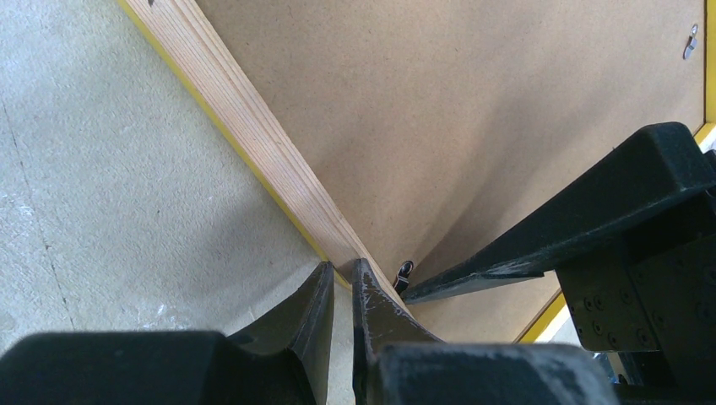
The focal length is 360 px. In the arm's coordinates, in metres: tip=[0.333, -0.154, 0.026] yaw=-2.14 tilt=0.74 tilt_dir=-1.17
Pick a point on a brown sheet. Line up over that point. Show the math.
Brown sheet: pixel (451, 105)
Going straight down, the gripper lands at: (329, 254)
Gap right in the image ~ 0.060 m
Gap up in the image ~ 0.066 m
Image right, in the arm's axes = (cos(yaw), sin(yaw)) = (cos(-2.14), sin(-2.14)) = (-0.539, -0.842)
Image up, in the arm's axes = (-sin(yaw), cos(yaw)) = (0.842, -0.539)
Move = gap right * image right + gap up * image up = 0.060 * (-0.539, -0.842) + 0.066 * (0.842, -0.539) = (0.023, -0.086) m
Target = tip + move = (0.333, -0.154) + (0.023, -0.086) = (0.356, -0.240) m
Length of the move = sqrt(0.023**2 + (-0.086)**2) = 0.089 m
Lined up before the move (within 0.02 m)? 0.089 >= 0.02, so no
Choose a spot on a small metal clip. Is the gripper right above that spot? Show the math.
Small metal clip: pixel (694, 29)
Going straight down, the gripper lands at: (329, 254)
Gap right in the image ~ 0.292 m
Gap up in the image ~ 0.125 m
Image right, in the arm's axes = (cos(yaw), sin(yaw)) = (cos(-2.14), sin(-2.14)) = (-0.539, -0.842)
Image up, in the arm's axes = (-sin(yaw), cos(yaw)) = (0.842, -0.539)
Move = gap right * image right + gap up * image up = 0.292 * (-0.539, -0.842) + 0.125 * (0.842, -0.539) = (-0.052, -0.313) m
Target = tip + move = (0.333, -0.154) + (-0.052, -0.313) = (0.281, -0.467) m
Length of the move = sqrt((-0.052)**2 + (-0.313)**2) = 0.317 m
Lined up (within 0.02 m)? 0.317 >= 0.02, so no
